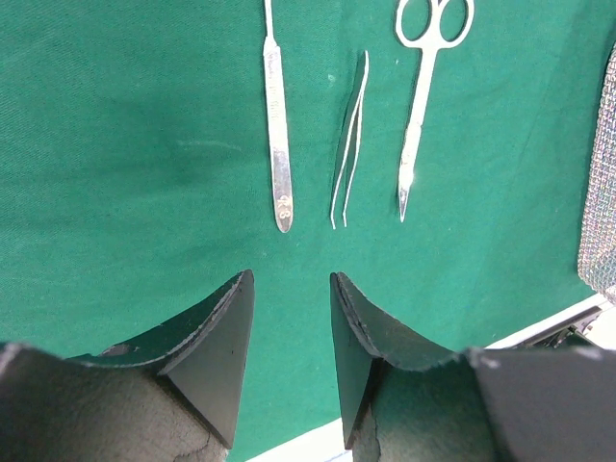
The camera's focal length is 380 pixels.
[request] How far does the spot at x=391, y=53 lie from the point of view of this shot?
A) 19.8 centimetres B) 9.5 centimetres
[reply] A) 19.8 centimetres
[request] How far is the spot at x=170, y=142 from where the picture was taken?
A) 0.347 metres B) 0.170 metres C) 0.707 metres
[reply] B) 0.170 metres
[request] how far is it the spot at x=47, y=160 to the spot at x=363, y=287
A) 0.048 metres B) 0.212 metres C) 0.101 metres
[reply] B) 0.212 metres
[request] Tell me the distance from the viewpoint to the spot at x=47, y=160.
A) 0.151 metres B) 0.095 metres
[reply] A) 0.151 metres
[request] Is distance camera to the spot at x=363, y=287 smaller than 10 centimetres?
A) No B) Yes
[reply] A) No
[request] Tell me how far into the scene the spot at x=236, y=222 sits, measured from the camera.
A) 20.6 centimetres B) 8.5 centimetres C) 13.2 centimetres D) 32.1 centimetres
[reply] A) 20.6 centimetres
